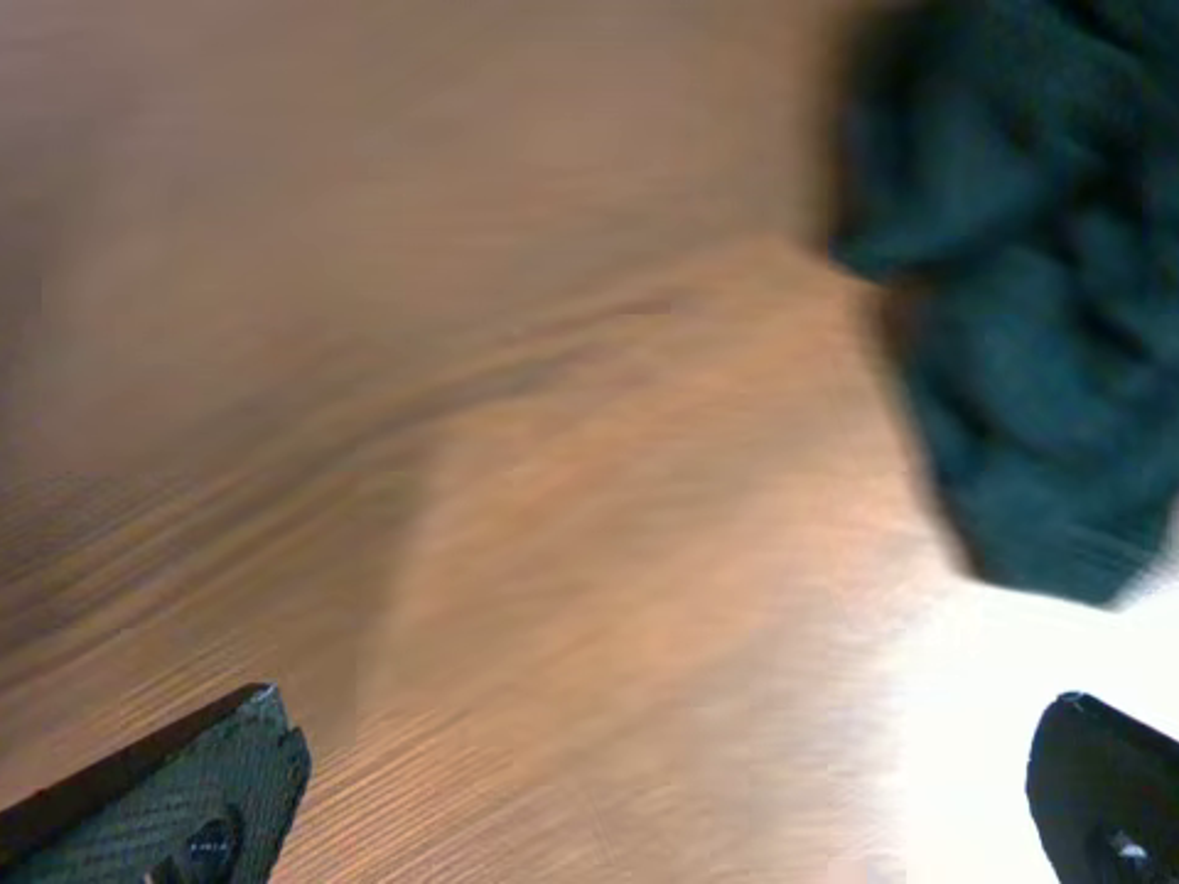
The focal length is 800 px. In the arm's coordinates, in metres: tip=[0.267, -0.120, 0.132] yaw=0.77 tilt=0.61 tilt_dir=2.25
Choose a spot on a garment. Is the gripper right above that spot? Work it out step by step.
Garment: pixel (1153, 170)
Where the gripper would land: (635, 642)
Offset right in the picture ≈ 0.174 m
Offset up in the picture ≈ 0.156 m
Picture right, in the arm's axes = (cos(yaw), sin(yaw)) = (cos(0.77), sin(0.77)) = (0.718, 0.696)
Picture up, in the arm's axes = (-sin(yaw), cos(yaw)) = (-0.696, 0.718)
Move = offset right × picture right + offset up × picture up = 0.174 × (0.718, 0.696) + 0.156 × (-0.696, 0.718) = (0.016, 0.233) m
Target = tip + move = (0.267, -0.120) + (0.016, 0.233) = (0.283, 0.113) m
Length of the move = √(0.016² + 0.233²) = 0.234 m
Lined up (within 0.02 m)? 0.234 ≥ 0.02, so no
